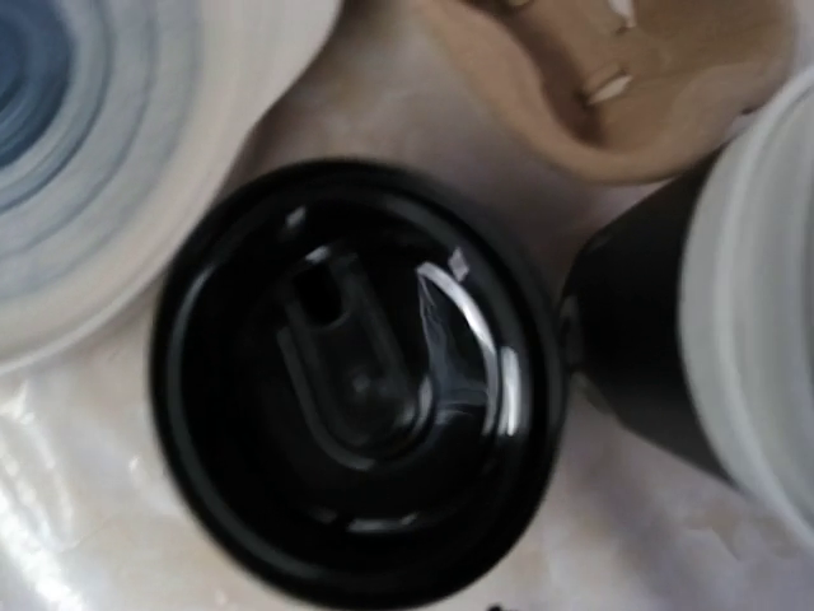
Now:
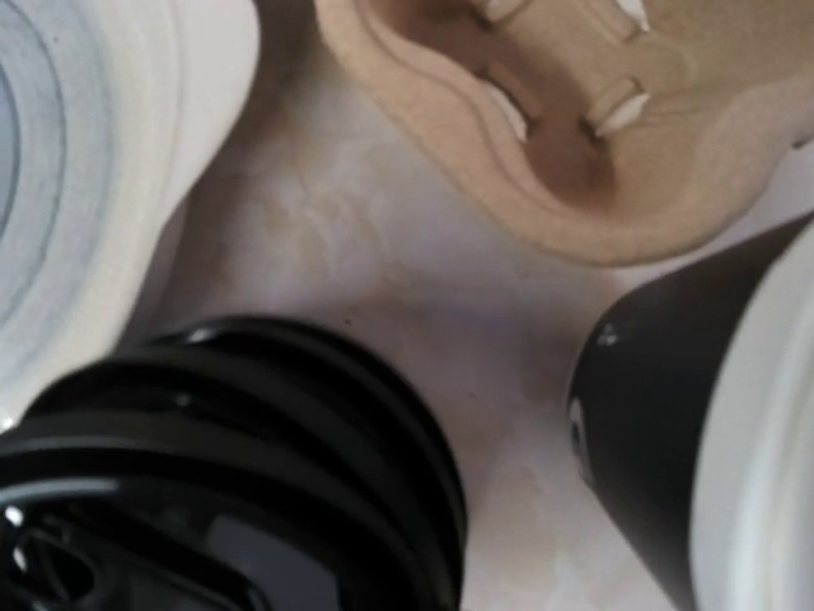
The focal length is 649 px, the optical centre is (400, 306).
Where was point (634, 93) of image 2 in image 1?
[619, 74]
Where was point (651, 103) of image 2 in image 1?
[633, 82]
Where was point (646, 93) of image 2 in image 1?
[629, 75]
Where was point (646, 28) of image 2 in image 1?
[632, 25]
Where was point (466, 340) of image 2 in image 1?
hidden
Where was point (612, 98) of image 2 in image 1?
[602, 76]
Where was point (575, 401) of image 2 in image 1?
[569, 298]
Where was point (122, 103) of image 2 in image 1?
[208, 35]
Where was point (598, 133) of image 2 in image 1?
[589, 102]
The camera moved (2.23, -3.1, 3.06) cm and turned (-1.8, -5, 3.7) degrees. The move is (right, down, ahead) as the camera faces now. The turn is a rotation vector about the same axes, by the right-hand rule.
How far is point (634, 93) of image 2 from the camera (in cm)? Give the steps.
Match in image 1: (619, 74)
Lens distortion: too large to triangulate
Estimated depth ≈ 15.9 cm
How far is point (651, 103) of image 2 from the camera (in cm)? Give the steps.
Match in image 1: (633, 82)
Lens distortion: too large to triangulate
Estimated depth ≈ 15.6 cm
